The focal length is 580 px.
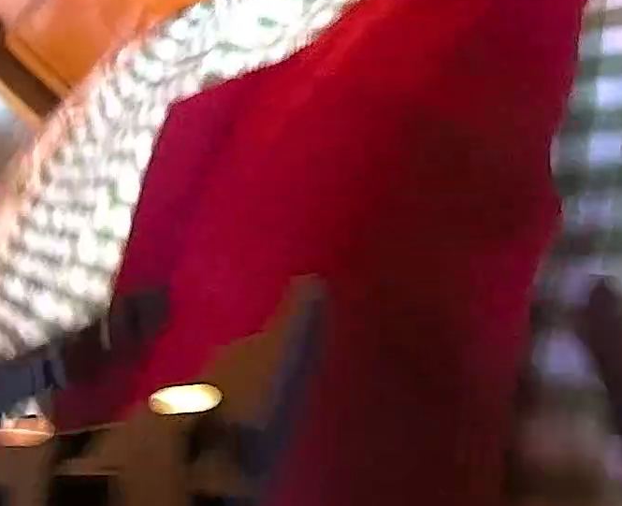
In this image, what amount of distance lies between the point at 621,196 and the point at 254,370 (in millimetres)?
157

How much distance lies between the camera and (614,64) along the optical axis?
0.213m

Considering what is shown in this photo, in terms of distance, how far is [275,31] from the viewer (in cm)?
44.6

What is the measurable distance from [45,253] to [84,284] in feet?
0.400

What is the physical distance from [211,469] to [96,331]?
0.601ft

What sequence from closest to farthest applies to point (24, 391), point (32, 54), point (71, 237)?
1. point (24, 391)
2. point (71, 237)
3. point (32, 54)

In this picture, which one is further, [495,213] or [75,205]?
[75,205]

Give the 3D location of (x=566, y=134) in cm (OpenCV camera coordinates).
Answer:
(10.4, -4.7, 21.6)

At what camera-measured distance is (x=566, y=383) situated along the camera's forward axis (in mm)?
168

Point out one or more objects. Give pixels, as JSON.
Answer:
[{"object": "red garment", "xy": [381, 159]}]

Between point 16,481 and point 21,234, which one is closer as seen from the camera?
point 16,481

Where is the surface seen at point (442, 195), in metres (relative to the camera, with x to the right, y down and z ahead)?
(0.038, -0.016, 0.165)

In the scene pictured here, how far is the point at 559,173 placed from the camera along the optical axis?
0.692 feet

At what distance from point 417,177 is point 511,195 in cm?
3.0

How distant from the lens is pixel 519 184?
0.559ft

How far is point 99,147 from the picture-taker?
587 millimetres

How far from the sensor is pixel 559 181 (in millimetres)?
210

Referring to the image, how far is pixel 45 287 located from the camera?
0.504 meters
